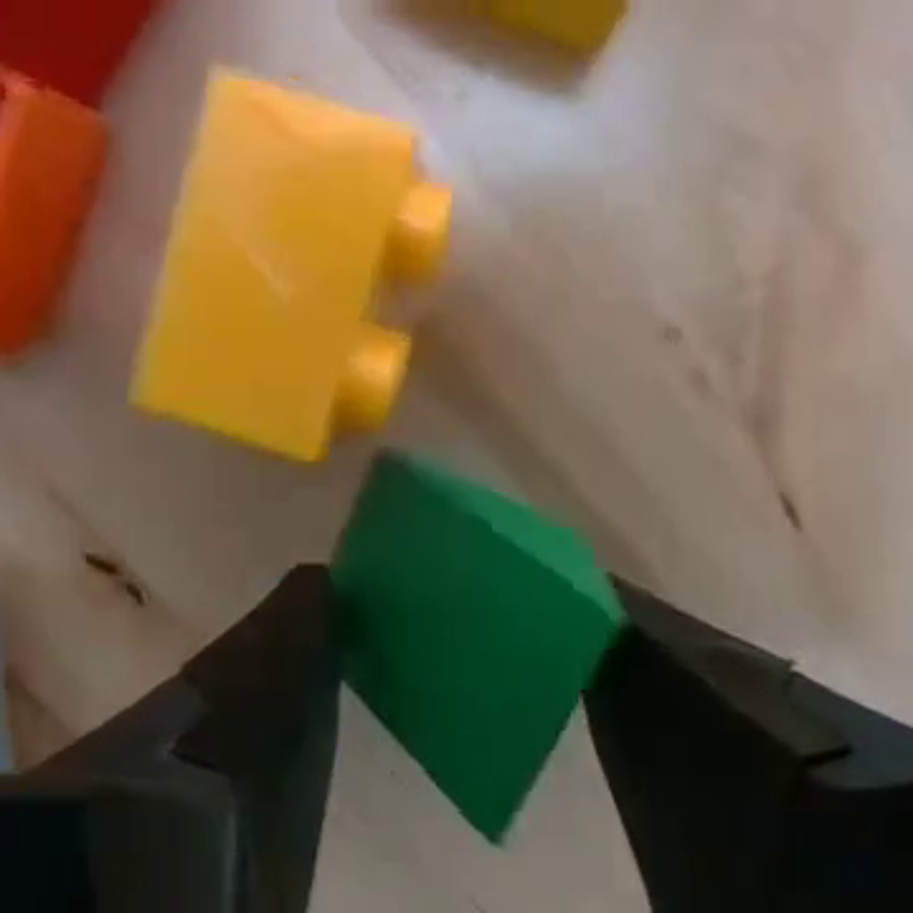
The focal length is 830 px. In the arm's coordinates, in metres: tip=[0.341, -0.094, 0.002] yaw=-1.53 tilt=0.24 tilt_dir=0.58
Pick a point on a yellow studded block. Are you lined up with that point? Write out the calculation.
Yellow studded block: pixel (282, 267)
Going straight down, the gripper lands at: (464, 604)
Error right in the picture ≈ -0.017 m
Error up in the picture ≈ 0.041 m
Picture right, in the arm's axes = (cos(yaw), sin(yaw)) = (cos(-1.53), sin(-1.53)) = (0.041, -0.999)
Picture up, in the arm's axes = (-sin(yaw), cos(yaw)) = (0.999, 0.041)
Move = error right × picture right + error up × picture up = -0.017 × (0.041, -0.999) + 0.041 × (0.999, 0.041) = (0.040, 0.019) m
Target = tip + move = (0.341, -0.094) + (0.040, 0.019) = (0.381, -0.075) m
Distance to move = √(0.040² + 0.019²) = 0.044 m
Lined up (within 0.02 m)? 0.044 ≥ 0.02, so no
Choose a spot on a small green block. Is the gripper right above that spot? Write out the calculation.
Small green block: pixel (465, 630)
Going straight down, the gripper lands at: (464, 604)
Error right in the picture ≈ 0.001 m
Error up in the picture ≈ 0.002 m
Picture right, in the arm's axes = (cos(yaw), sin(yaw)) = (cos(-1.53), sin(-1.53)) = (0.041, -0.999)
Picture up, in the arm's axes = (-sin(yaw), cos(yaw)) = (0.999, 0.041)
Move = error right × picture right + error up × picture up = 0.001 × (0.041, -0.999) + 0.002 × (0.999, 0.041) = (0.002, -0.001) m
Target = tip + move = (0.341, -0.094) + (0.002, -0.001) = (0.343, -0.095) m
Distance to move = √(0.002² + (-0.001)²) = 0.002 m
Lined up (within 0.02 m)? 0.002 < 0.02, so yes
